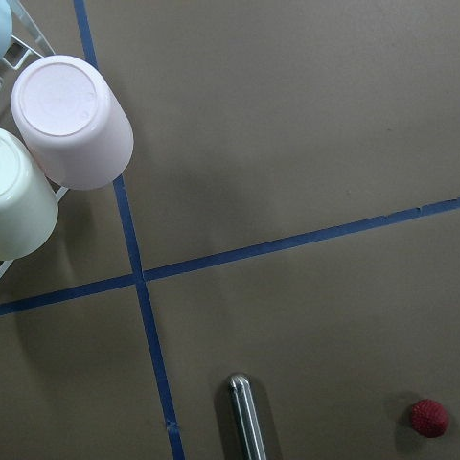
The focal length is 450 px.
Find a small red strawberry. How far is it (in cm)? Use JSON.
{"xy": [428, 414], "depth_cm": 37.4}
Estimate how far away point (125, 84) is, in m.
0.415
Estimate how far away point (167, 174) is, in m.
0.409
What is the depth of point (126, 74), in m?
0.416
